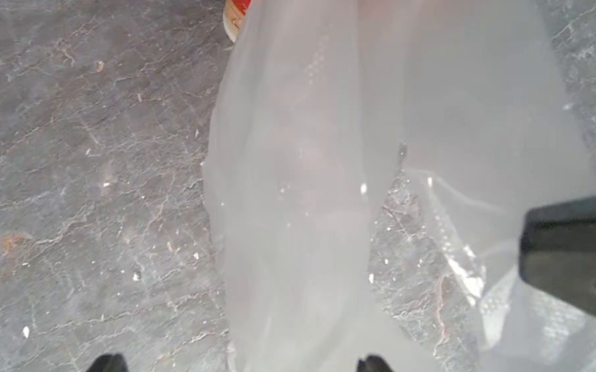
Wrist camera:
Of the spot at pixel (x=121, y=130) and the spot at pixel (x=593, y=311), the camera is farther from the spot at pixel (x=121, y=130).
Checking the spot at pixel (x=112, y=39) against the spot at pixel (x=573, y=78), the one with less depth is the spot at pixel (x=112, y=39).
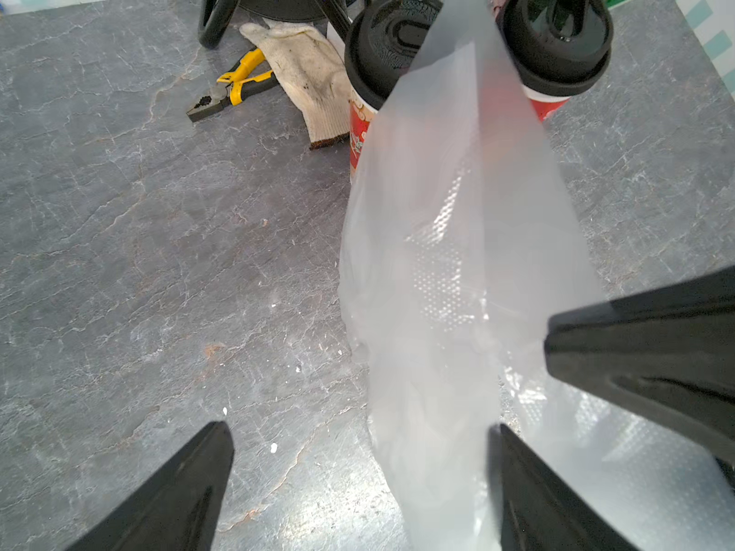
Of the spot at pixel (x=54, y=370) and the white knit glove at (x=306, y=71), the camera is farther from the white knit glove at (x=306, y=71).
Checking the spot at pixel (x=689, y=44) against the spot at pixel (x=197, y=46), the one with less depth is the spot at pixel (x=197, y=46).
